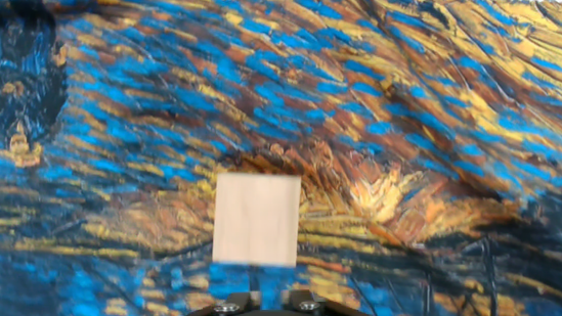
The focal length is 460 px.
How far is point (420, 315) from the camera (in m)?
0.38
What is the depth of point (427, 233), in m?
0.38
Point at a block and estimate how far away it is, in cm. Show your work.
Position in the image: (258, 198)
Edges: (253, 264), (259, 175)
Size in pixels = √((259 - 253)² + (264 - 175)²) = 89 px
Physical size ≈ 6.2 cm
Depth = focal length · physical size / size in pixels = 460 · 6.2 / 89 = 32.0 cm
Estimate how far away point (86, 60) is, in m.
0.37
